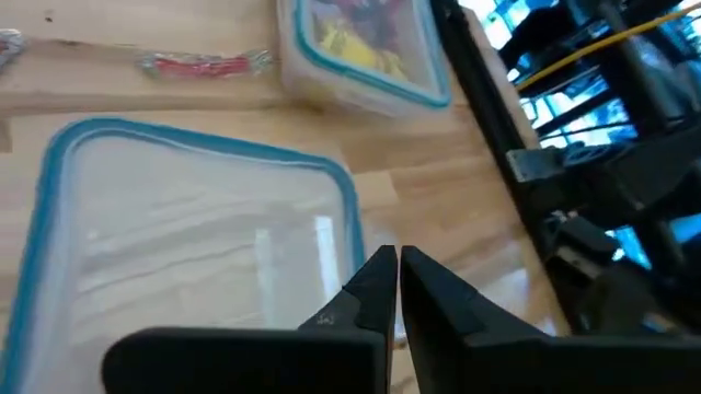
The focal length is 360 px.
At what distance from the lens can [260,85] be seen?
0.344 m

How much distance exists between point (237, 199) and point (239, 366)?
0.267 meters

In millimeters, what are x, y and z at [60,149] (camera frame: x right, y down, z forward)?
(-192, -34, 230)

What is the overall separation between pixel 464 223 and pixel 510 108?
0.288 m

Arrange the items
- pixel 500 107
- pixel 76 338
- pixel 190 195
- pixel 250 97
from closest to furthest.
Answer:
pixel 76 338 < pixel 190 195 < pixel 250 97 < pixel 500 107

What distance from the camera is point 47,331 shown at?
0.196m

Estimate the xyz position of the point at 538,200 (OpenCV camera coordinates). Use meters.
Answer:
(0.265, 0.001, 0.505)

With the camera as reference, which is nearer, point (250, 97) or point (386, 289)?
point (386, 289)

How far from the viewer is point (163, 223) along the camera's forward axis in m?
0.250

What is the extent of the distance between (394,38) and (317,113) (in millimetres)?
135

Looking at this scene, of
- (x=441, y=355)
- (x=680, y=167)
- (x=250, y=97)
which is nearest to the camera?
(x=441, y=355)

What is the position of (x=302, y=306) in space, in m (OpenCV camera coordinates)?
(-0.041, 0.087, 0.289)

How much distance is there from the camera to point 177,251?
0.819 ft

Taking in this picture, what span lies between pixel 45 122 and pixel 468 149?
47.2cm

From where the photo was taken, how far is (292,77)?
336 millimetres

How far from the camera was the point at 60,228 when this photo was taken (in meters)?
0.216

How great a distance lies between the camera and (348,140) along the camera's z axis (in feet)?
1.272

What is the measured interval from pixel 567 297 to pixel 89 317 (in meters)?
0.549

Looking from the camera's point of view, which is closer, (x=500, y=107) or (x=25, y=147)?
(x=25, y=147)

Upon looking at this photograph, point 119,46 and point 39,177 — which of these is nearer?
point 39,177

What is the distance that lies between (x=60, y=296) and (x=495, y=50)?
2.439 feet

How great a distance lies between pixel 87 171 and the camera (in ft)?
0.770

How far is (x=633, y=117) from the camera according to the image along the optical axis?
0.660 meters
